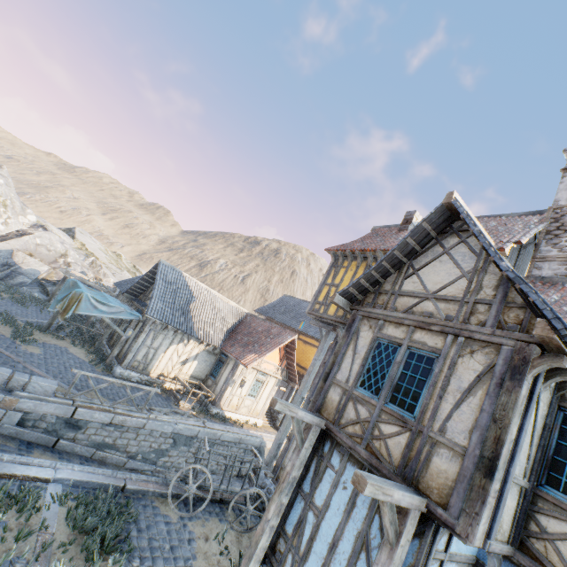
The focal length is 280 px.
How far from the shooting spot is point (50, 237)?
24859 millimetres

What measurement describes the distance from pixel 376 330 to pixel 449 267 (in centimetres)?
215

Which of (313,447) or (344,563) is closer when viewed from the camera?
(344,563)

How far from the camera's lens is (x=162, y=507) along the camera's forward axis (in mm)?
7562

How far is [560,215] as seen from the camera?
818cm

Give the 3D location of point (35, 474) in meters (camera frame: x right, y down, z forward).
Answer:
(-5.57, 4.30, 6.38)

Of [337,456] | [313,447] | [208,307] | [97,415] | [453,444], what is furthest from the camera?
[208,307]

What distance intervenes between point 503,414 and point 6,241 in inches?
1187

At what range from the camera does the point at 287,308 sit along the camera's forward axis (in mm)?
25844

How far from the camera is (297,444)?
21.5 feet

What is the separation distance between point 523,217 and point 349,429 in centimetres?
924

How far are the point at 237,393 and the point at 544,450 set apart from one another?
1509cm

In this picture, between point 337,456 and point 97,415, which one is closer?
point 337,456

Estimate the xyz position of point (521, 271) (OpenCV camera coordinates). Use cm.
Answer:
(735, -37, 876)

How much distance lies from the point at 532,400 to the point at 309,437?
4.27 m

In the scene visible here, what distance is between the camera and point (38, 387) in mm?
9219

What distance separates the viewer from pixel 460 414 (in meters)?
4.74

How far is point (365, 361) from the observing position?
6773 millimetres

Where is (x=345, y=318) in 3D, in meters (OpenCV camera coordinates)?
(2.30, 1.29, 10.46)

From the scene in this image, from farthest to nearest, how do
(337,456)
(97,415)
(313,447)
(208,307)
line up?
1. (208,307)
2. (97,415)
3. (313,447)
4. (337,456)

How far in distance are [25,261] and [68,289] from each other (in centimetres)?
1130

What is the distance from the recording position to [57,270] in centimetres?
2425

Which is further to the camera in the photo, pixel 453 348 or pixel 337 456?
pixel 337 456
